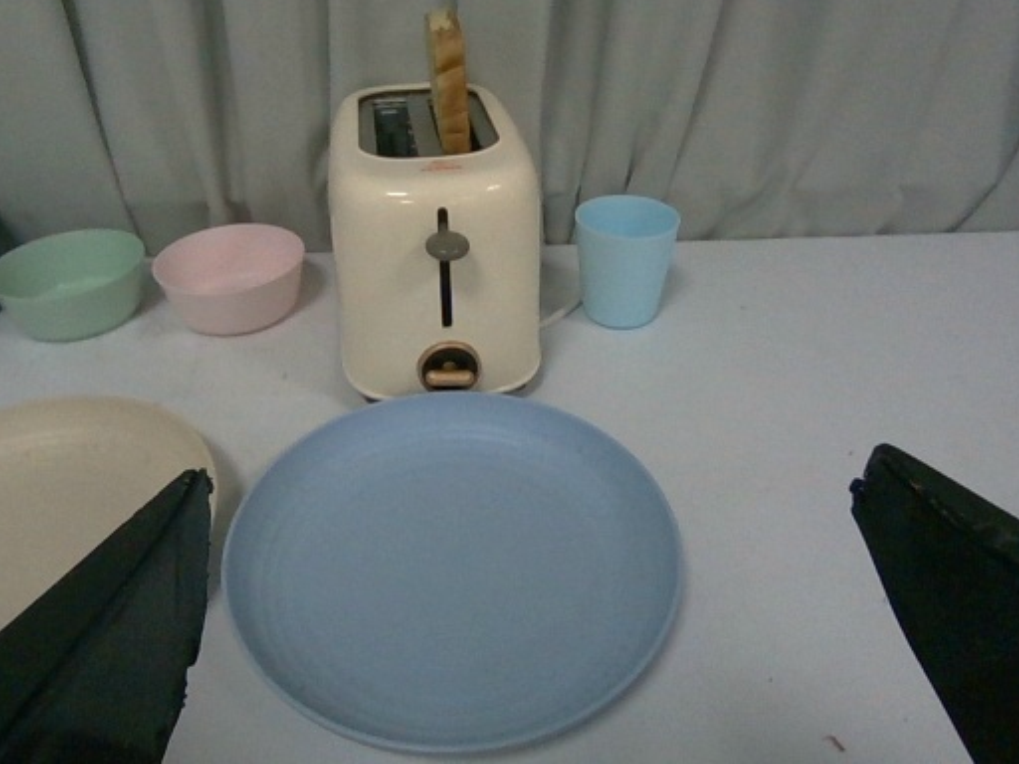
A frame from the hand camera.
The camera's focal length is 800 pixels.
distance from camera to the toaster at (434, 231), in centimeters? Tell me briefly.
From the lens, the toaster at (434, 231) is about 44.6cm away.
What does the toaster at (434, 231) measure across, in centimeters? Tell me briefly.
From the image, the width of the toaster at (434, 231) is estimated at 12.3cm.
